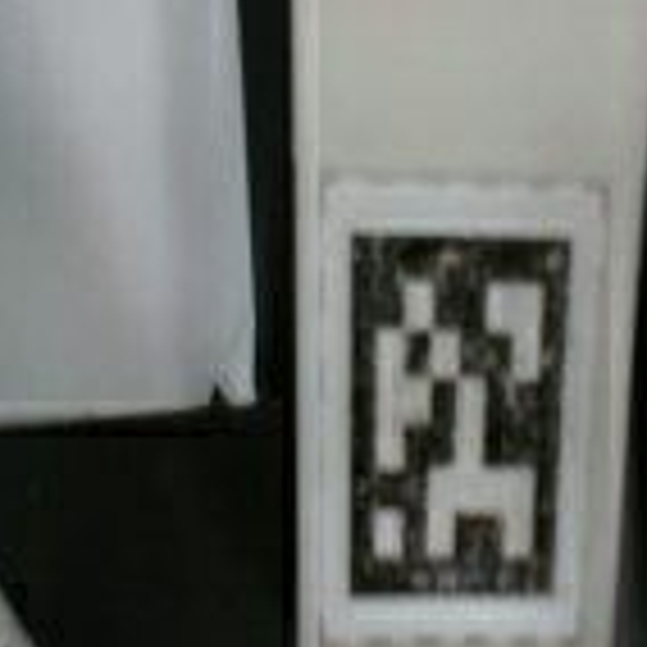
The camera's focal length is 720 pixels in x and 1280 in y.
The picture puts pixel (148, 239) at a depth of 93 millimeters.
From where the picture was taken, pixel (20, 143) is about 92 millimeters away.
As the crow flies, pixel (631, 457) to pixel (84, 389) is 73 millimeters.
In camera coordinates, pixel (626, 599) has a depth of 98 millimeters.
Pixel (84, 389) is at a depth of 96 millimeters.
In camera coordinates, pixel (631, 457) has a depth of 95 millimeters.
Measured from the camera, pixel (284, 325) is 94 millimeters away.
